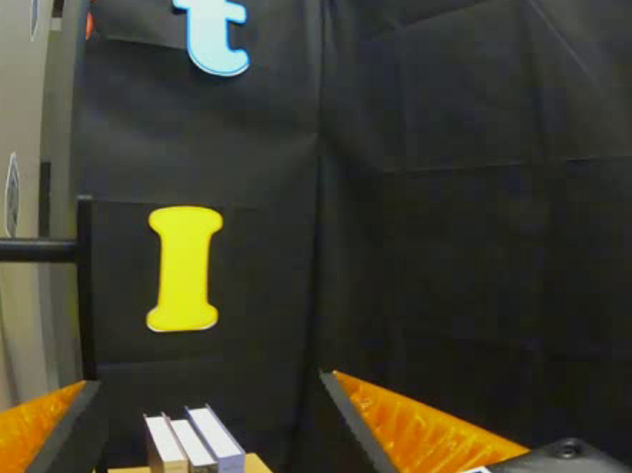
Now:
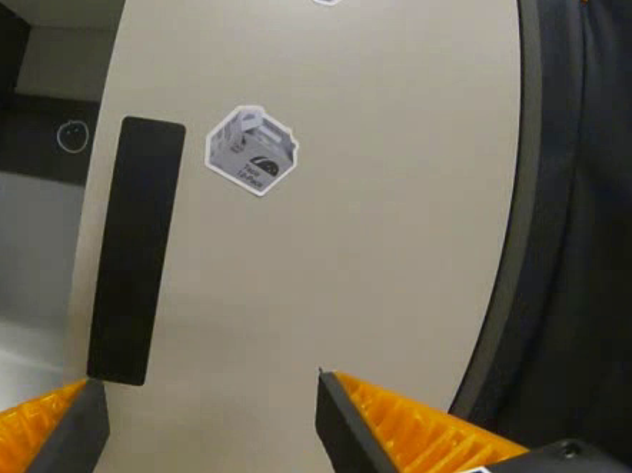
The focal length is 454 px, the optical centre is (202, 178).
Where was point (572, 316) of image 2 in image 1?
[352, 287]
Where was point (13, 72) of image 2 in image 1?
out of view
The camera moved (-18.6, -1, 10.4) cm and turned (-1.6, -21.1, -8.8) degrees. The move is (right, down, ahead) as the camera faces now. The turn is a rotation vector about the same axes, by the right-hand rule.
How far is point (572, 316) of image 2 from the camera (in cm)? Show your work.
Same point in image 1: (352, 287)
Lens distortion: too large to triangulate
Estimated depth ~ 72.2 cm
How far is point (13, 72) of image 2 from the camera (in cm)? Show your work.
Same point in image 1: out of view, so can't triangulate
Estimated depth ~ 56.2 cm
